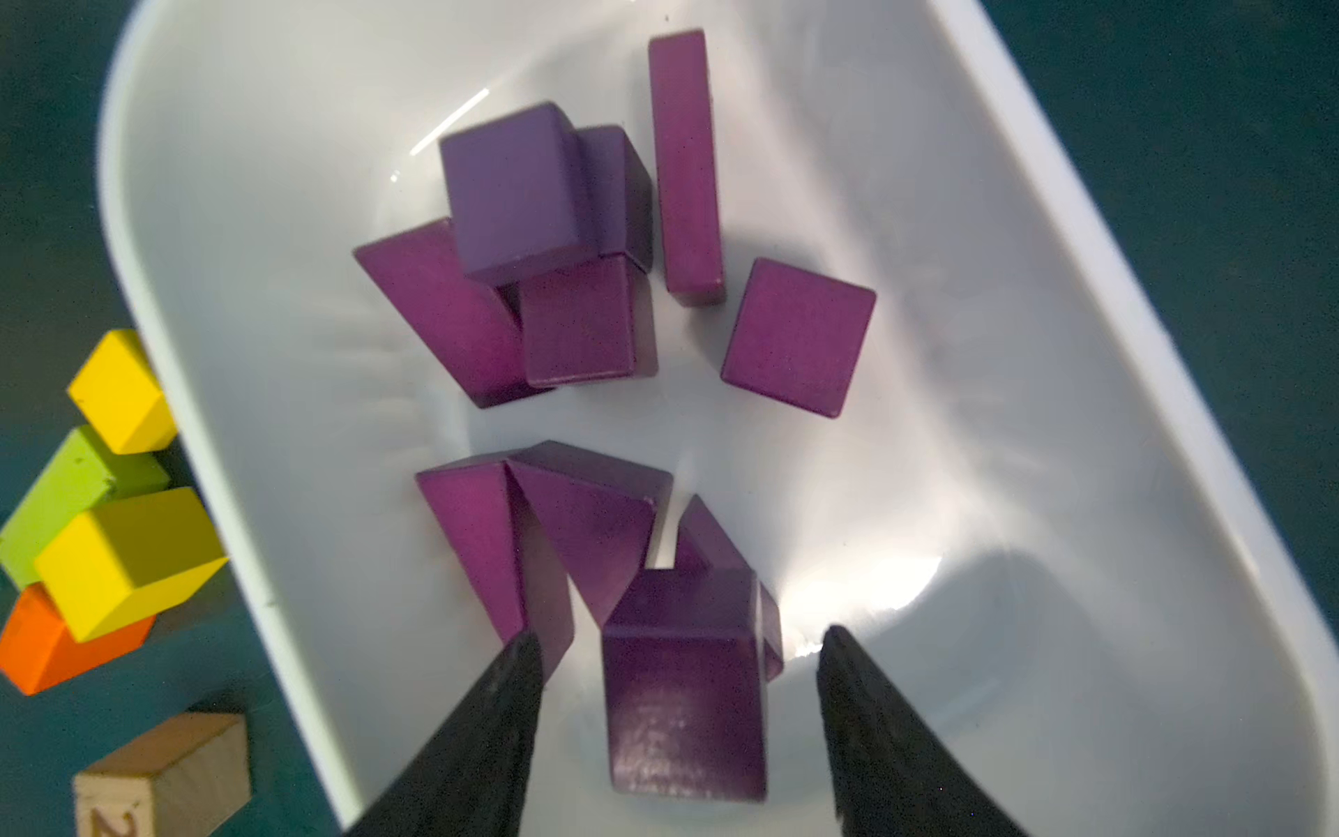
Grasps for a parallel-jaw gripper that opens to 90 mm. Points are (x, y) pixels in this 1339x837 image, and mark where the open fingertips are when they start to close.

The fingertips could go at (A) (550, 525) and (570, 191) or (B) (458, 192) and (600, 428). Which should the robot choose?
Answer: B

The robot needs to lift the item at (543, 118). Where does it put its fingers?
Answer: [[402, 329], [682, 269]]

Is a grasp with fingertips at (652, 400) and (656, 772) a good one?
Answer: Yes

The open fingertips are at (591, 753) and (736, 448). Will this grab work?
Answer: Yes

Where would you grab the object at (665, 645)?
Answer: [[474, 629], [787, 597]]

